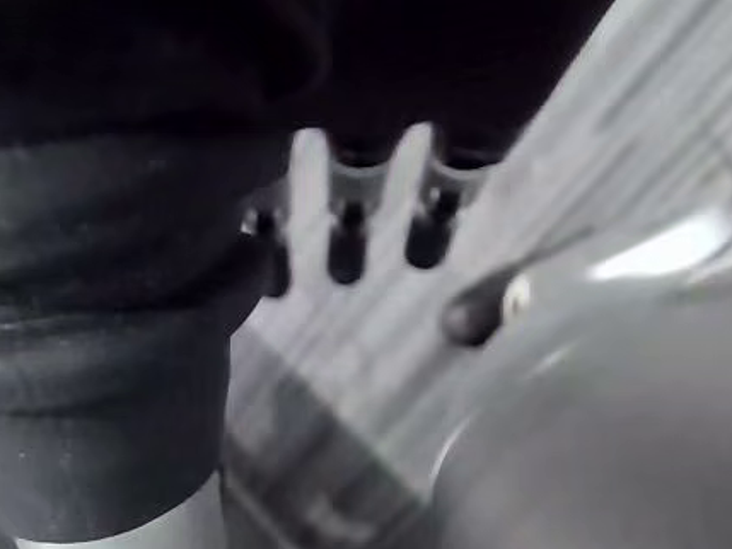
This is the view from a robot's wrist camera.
depth from camera for pixel (x=386, y=399)
Use inches.
Answer:
24.8
depth from camera for pixel (x=664, y=486)
Use inches.
Answer:
6.1
depth from camera for pixel (x=336, y=69)
Use inches.
Answer:
3.7
